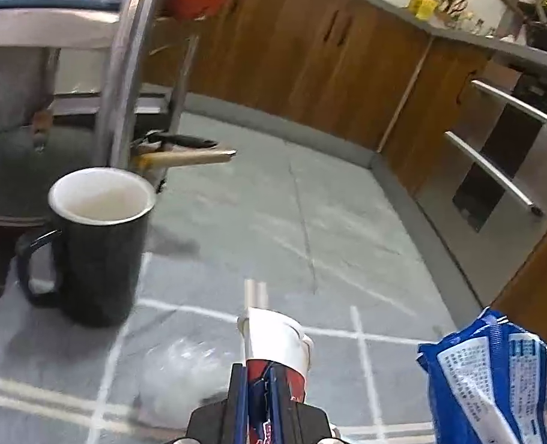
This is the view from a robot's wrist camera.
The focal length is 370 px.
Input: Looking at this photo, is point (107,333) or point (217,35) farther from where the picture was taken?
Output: When point (107,333) and point (217,35) are compared by camera distance, the farther is point (217,35).
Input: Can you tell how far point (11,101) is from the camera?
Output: The camera is separated from point (11,101) by 0.637 m.
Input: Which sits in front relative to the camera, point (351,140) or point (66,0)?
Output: In this photo, of point (351,140) and point (66,0), the one closer to the camera is point (66,0).
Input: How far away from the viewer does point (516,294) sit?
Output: In this image, the depth of point (516,294) is roughly 0.728 m.
